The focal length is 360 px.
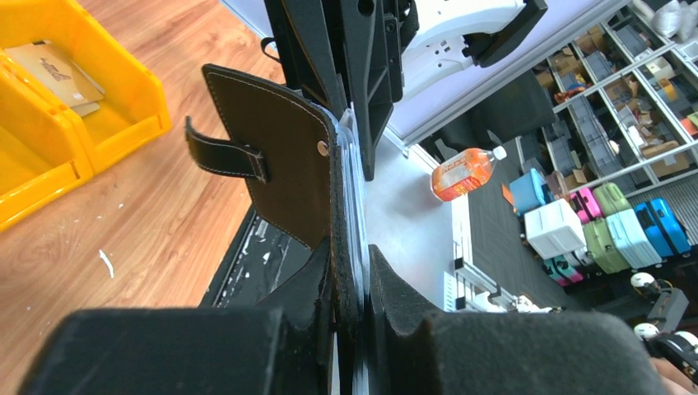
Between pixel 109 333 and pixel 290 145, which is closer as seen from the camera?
pixel 109 333

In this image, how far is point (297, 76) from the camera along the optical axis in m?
0.20

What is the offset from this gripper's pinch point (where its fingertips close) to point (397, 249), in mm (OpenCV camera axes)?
(89, 84, 603)

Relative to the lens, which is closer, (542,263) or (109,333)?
(109,333)

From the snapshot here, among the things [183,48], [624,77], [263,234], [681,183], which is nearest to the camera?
[263,234]

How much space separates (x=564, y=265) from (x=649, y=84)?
7.988 feet

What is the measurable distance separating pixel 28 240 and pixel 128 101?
7.90 inches

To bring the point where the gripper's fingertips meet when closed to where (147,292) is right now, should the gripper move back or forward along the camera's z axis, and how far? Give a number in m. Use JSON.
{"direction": "forward", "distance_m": 0.249}

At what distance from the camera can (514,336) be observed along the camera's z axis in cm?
3.3

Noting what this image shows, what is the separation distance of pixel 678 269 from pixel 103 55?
4.56m

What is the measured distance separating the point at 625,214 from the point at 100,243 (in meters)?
4.33

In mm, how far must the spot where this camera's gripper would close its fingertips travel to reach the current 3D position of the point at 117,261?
360

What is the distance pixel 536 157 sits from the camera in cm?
482.3

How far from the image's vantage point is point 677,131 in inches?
145.07

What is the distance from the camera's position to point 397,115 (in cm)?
93.9

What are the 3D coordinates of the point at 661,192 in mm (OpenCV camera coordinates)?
(3265, -97, 3746)

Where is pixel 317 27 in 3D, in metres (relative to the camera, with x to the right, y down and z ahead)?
(-0.017, -0.079, 0.161)

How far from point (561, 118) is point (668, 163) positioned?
1502 mm

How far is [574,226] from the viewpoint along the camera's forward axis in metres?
3.50

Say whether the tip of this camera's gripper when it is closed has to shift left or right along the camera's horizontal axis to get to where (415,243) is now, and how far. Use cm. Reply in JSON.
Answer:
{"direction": "right", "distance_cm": 13.7}

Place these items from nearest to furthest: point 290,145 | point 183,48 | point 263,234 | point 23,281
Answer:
point 290,145, point 23,281, point 263,234, point 183,48

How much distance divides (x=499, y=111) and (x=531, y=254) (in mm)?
1904

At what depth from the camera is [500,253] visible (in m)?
3.21

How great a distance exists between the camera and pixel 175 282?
1.392 feet

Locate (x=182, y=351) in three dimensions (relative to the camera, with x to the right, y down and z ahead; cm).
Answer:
(-1.6, 1.4, 3.2)

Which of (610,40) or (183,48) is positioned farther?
(610,40)

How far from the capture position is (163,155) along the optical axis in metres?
0.48
